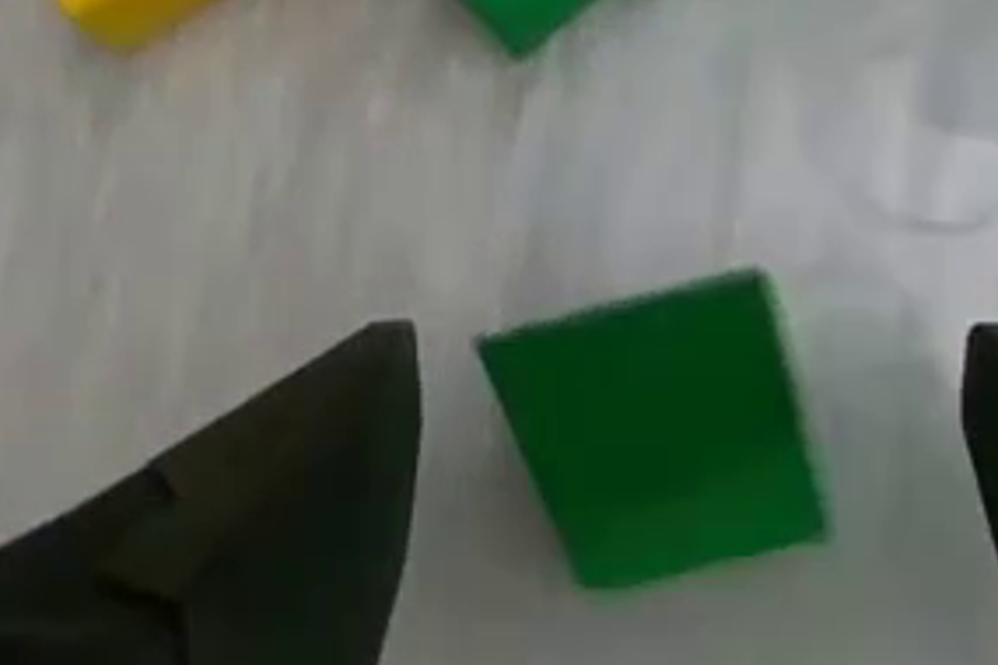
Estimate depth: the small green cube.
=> 11.6 cm.
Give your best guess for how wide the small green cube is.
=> 2.9 cm.
